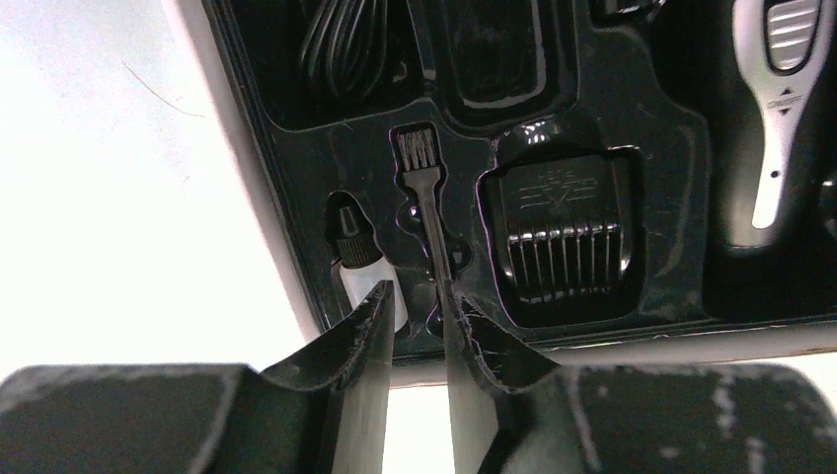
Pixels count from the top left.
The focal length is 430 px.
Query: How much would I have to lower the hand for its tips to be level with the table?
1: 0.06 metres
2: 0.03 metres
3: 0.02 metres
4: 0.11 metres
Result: 1
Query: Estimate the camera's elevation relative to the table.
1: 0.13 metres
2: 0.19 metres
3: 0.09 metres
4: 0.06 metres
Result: 2
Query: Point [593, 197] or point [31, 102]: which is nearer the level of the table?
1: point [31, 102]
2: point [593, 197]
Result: 1
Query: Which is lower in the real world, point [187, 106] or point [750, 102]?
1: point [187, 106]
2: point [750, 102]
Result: 1
